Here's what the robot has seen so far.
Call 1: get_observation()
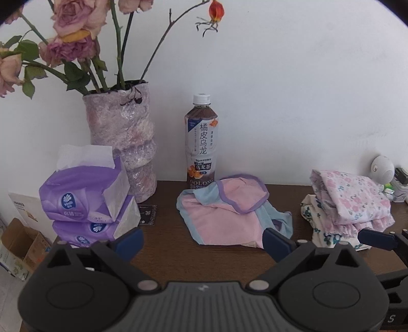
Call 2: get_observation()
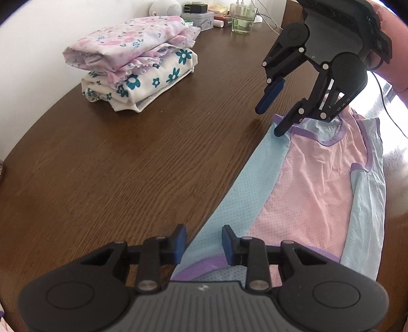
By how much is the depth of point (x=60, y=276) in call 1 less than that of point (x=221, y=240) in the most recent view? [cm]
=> 11
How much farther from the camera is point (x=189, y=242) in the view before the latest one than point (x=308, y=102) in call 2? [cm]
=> 15
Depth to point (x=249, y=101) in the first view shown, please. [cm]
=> 35
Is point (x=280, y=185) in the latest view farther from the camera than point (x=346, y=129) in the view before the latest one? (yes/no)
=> No
